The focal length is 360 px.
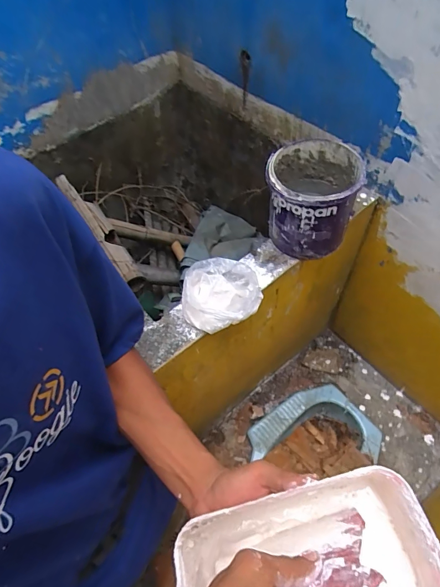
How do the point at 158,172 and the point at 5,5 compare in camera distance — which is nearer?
the point at 5,5

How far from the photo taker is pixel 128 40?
1070 millimetres

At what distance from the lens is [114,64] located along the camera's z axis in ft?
3.539

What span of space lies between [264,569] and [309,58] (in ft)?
3.274

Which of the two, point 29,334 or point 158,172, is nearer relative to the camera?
point 29,334

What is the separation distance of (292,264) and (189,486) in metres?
0.554

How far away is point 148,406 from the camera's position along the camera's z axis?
1.344 ft

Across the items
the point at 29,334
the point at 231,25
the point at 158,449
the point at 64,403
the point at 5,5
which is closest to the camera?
the point at 29,334

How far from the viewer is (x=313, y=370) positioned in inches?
55.34

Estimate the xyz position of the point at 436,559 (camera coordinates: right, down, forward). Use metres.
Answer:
(0.153, 0.187, 0.255)

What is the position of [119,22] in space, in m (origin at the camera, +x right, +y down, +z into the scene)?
(-0.283, -0.767, 1.024)

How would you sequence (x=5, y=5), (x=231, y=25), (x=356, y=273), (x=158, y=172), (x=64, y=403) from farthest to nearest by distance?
(x=158, y=172)
(x=356, y=273)
(x=231, y=25)
(x=5, y=5)
(x=64, y=403)

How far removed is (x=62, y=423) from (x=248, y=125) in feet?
3.507

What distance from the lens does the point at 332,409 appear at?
1352 mm

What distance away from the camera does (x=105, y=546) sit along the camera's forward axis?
1.443 ft

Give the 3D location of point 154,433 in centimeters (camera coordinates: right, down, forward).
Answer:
(-7.2, 15.3, 39.7)

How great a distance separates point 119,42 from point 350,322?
3.922 ft

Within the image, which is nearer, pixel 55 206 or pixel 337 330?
pixel 55 206

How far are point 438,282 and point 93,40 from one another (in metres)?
1.131

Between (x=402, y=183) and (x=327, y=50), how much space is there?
1.123ft

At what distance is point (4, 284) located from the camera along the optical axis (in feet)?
0.751

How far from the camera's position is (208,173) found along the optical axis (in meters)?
1.528

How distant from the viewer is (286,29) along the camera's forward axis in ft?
2.958
